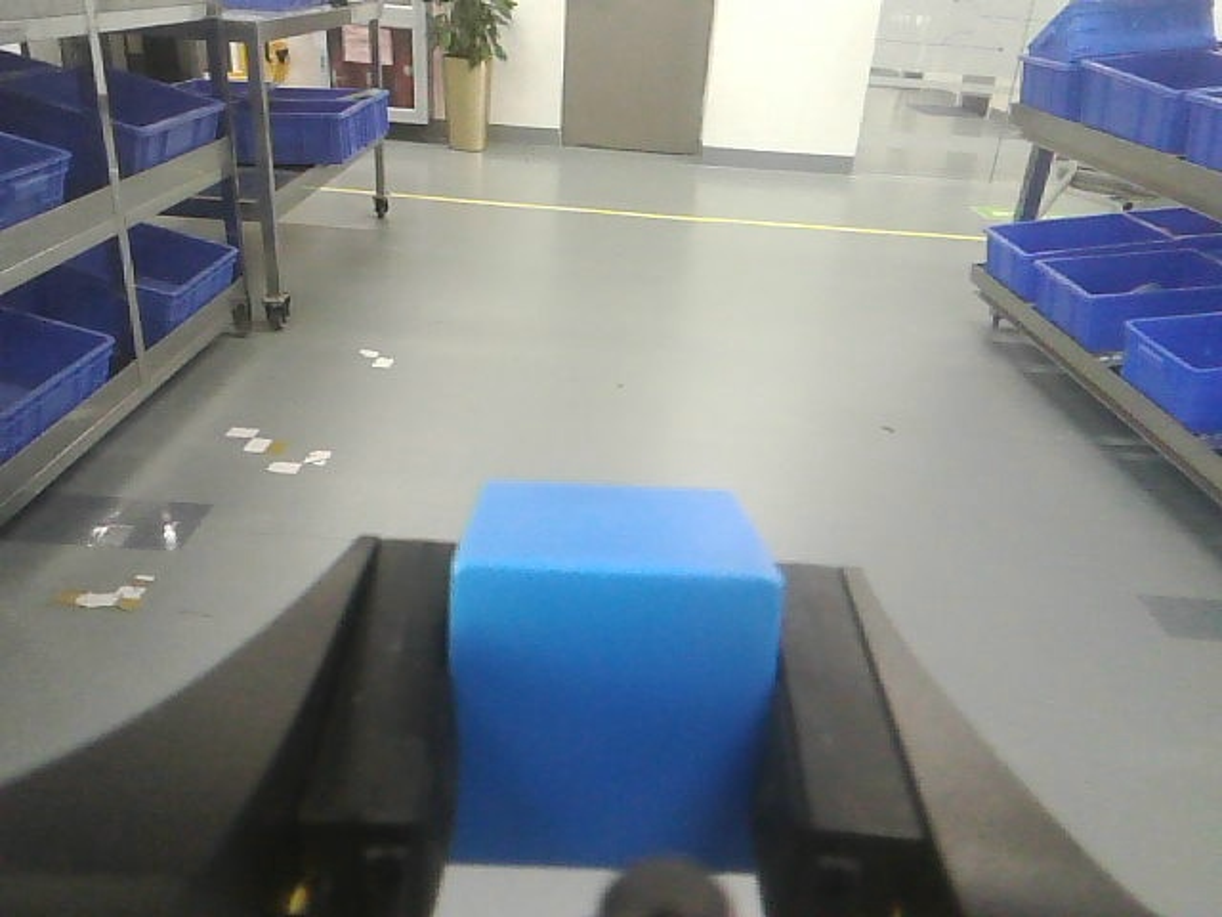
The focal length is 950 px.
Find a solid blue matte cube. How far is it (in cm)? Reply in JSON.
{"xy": [617, 610], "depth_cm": 9.2}
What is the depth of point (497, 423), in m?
2.308
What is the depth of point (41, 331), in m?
1.897
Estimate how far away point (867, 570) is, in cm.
184.5
